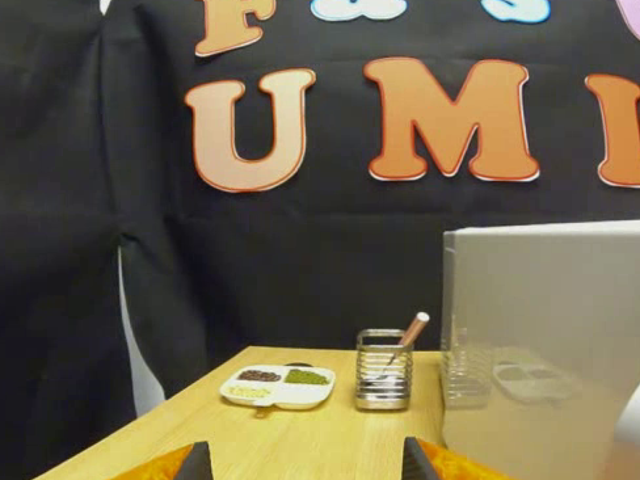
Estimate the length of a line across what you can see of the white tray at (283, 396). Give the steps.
Real size ≈ 16.5 cm
Edge pixels: (222, 384), (332, 388)
Apparent size = √((332 - 222)² + (388 - 384)²) = 110 px
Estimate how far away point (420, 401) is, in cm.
54.5
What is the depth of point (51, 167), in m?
0.773
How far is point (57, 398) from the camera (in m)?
0.751
